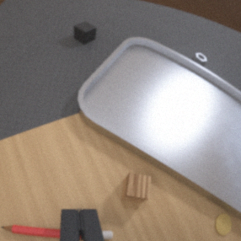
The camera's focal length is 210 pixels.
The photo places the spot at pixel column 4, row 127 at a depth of 18.4 cm.
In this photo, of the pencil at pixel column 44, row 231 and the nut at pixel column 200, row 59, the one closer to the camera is the pencil.
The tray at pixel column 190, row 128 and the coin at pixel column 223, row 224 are 11.0 cm apart.
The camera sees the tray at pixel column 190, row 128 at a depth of 22.8 cm.
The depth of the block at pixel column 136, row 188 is 15.9 cm.
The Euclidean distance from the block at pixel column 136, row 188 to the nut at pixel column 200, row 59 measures 24.0 cm.
